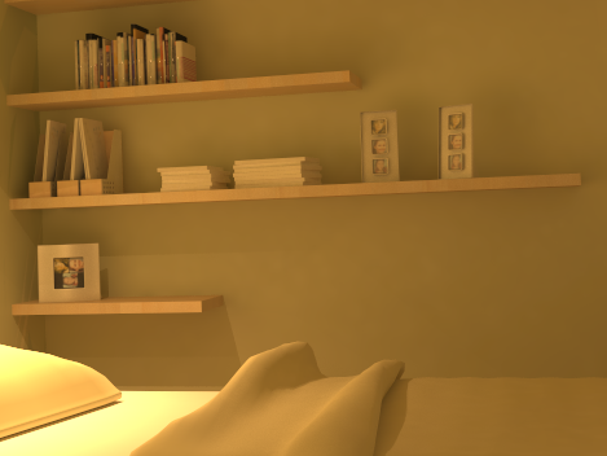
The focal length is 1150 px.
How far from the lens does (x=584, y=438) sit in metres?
2.31

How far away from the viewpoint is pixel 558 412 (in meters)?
2.59

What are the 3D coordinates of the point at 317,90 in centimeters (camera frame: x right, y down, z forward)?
(5, -52, 429)

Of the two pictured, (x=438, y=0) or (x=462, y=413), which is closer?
(x=462, y=413)

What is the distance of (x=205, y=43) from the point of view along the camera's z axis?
14.7 ft

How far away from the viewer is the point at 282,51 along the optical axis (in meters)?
4.41

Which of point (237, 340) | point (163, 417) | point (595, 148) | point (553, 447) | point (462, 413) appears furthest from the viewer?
point (237, 340)

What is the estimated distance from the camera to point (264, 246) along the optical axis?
4442 millimetres

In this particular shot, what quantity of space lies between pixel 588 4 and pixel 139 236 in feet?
6.26

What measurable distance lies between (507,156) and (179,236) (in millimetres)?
1291

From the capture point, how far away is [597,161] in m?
4.20

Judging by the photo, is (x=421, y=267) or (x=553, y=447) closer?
(x=553, y=447)

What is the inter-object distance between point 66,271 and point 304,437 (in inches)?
94.3

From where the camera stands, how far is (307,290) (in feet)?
14.5

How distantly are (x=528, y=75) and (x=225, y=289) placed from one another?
1394mm

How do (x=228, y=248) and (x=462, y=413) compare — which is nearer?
(x=462, y=413)

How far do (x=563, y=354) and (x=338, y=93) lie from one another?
4.08ft

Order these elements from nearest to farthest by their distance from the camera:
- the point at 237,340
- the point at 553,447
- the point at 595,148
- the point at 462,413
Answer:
the point at 553,447
the point at 462,413
the point at 595,148
the point at 237,340

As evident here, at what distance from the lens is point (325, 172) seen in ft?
14.4

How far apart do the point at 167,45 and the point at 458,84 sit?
1.10 metres

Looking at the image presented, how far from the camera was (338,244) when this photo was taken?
4.38 m

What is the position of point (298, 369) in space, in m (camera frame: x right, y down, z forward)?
(-0.02, 0.38, 3.15)

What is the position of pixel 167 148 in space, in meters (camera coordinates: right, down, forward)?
(-0.54, -0.31, 4.51)
